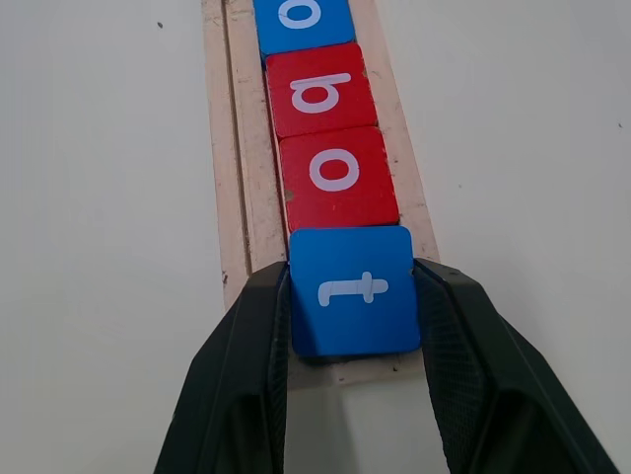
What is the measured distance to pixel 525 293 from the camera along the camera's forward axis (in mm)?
110

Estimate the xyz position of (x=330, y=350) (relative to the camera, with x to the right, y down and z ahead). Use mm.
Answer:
(5, 26, 89)

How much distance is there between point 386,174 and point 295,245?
3.1cm

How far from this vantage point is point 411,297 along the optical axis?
93 millimetres

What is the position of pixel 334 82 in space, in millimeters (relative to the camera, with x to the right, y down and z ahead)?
(7, -45, 115)

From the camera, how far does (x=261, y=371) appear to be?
6.2 centimetres

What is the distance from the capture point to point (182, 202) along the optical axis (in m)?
0.127

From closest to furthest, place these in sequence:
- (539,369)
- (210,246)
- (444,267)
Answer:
(539,369)
(444,267)
(210,246)

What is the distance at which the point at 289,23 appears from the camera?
12.2 cm

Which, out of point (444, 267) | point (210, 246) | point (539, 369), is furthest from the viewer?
point (210, 246)

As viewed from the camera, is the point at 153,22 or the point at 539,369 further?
the point at 153,22

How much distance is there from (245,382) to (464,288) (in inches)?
1.76

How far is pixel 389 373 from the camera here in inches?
3.68

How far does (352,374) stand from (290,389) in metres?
0.017

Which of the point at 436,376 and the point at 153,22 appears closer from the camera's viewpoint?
the point at 436,376

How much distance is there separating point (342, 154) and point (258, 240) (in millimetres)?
33

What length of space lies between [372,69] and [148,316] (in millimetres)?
102

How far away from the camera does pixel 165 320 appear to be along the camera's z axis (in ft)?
0.377

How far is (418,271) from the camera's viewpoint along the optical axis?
0.296 ft

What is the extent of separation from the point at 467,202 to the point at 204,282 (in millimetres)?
84

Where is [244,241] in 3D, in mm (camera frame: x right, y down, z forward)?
(-18, 1, 105)

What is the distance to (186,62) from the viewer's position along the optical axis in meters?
0.142
